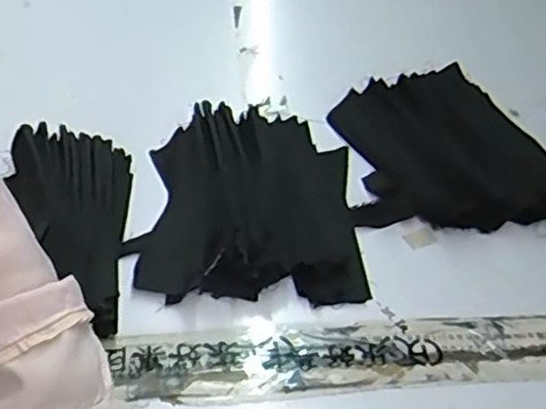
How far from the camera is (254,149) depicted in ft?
2.116

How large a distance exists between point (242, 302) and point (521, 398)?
240 mm

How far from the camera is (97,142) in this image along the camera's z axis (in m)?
0.615

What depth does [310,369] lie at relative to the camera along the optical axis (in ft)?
1.797

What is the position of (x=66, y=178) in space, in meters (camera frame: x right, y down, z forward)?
(-0.188, -0.023, 0.605)

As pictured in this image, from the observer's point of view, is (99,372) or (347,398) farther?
(347,398)

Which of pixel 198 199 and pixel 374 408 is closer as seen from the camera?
pixel 374 408

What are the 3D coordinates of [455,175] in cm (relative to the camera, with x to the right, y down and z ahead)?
(18.5, -3.0, 68.0)

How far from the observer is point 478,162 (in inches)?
27.37

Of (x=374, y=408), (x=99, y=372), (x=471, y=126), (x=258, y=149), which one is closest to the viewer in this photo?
(x=99, y=372)

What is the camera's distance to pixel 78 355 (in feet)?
1.183

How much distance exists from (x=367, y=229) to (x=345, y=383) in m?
0.163

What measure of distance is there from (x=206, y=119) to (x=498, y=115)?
34.0 cm

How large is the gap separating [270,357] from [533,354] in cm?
22.5

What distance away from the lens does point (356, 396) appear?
0.533 meters

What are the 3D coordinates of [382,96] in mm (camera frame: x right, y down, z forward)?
(119, -117, 729)

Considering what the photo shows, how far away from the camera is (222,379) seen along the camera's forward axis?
530 millimetres

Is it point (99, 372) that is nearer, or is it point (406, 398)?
point (99, 372)

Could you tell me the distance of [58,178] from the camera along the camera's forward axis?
1.996 feet

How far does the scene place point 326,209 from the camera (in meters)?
0.648

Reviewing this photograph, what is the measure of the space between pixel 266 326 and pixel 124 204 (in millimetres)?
173

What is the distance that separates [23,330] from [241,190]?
28.2cm

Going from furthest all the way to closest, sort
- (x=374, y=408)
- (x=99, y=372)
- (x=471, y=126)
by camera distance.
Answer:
(x=471, y=126)
(x=374, y=408)
(x=99, y=372)
